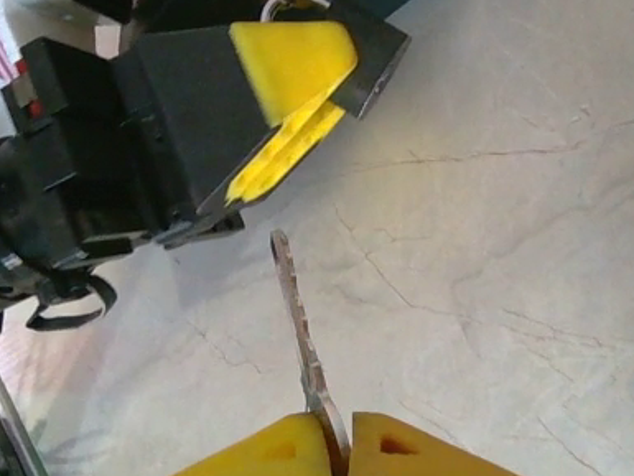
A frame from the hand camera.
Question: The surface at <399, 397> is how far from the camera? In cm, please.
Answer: Somewhere near 21 cm.

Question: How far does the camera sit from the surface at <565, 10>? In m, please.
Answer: 0.19 m from the camera.

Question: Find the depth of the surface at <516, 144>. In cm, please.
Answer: Its depth is about 20 cm.

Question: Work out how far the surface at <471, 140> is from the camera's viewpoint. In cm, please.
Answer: Maybe 21 cm.

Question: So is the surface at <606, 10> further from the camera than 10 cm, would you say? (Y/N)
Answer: Y

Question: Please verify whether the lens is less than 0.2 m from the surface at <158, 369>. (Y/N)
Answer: N

